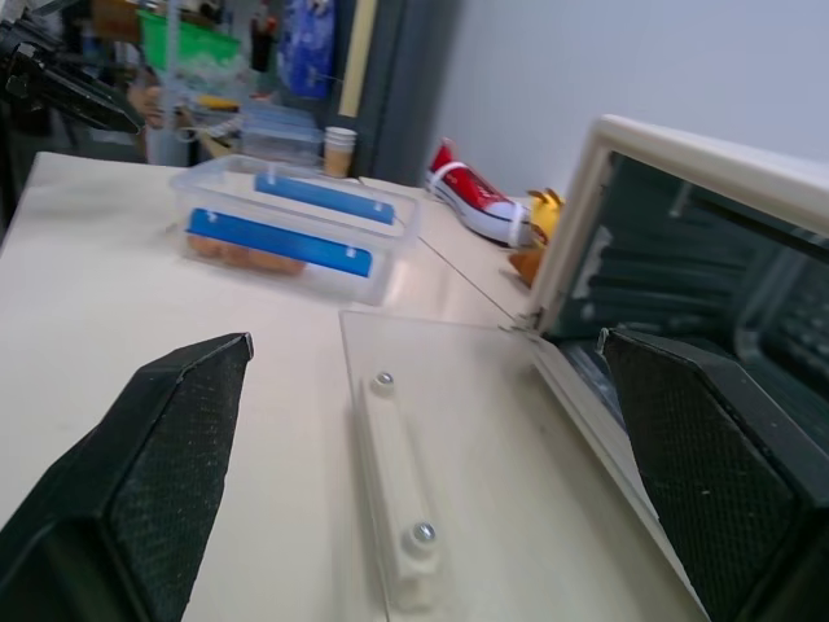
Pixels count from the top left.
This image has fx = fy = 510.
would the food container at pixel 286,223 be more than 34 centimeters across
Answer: Nope.
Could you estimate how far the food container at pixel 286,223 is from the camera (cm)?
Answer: 41.2
